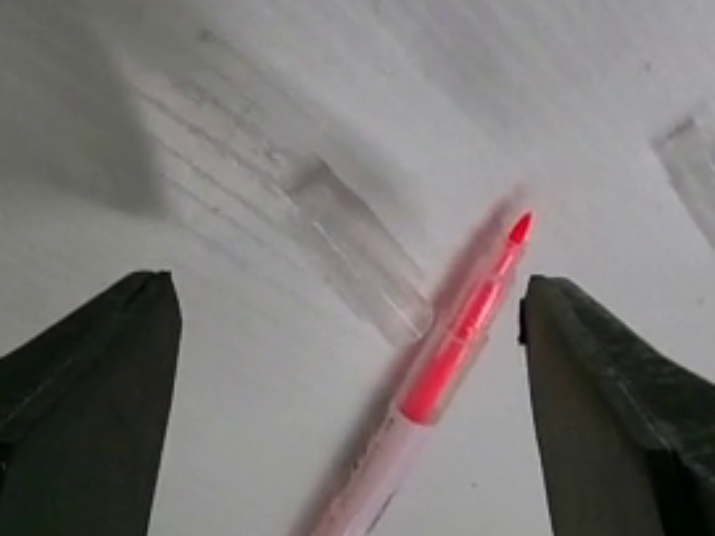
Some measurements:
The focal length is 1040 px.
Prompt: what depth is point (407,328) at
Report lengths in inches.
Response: Roughly 7.4 in.

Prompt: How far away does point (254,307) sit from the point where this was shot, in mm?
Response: Close to 176 mm.

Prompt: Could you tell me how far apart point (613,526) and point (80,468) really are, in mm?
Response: Approximately 52 mm.

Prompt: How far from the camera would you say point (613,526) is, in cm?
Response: Point (613,526) sits about 9.2 cm away.

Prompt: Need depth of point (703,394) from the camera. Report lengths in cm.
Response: Point (703,394) sits about 9.5 cm away.

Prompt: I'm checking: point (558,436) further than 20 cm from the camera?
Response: No.

